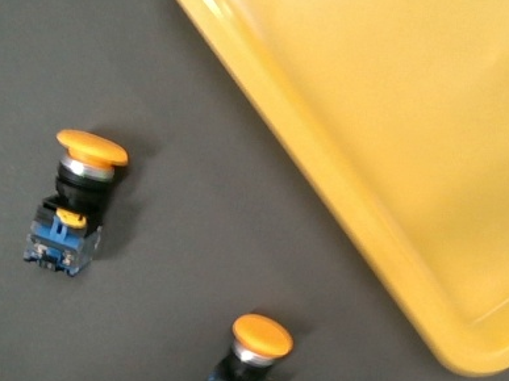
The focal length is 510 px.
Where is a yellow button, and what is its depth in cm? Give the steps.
Location: (262, 335)
Endpoints: (234, 322), (290, 349)
Size in pixels = √((290 − 234)² + (349 − 322)²) = 62 px
Real size ≈ 3.9 cm
Distance = focal length × real size ÷ size in pixels = 510 × 3.9 ÷ 62 = 32.1 cm
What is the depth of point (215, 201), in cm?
31.9
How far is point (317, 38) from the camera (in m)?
0.298
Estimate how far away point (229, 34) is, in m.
0.268
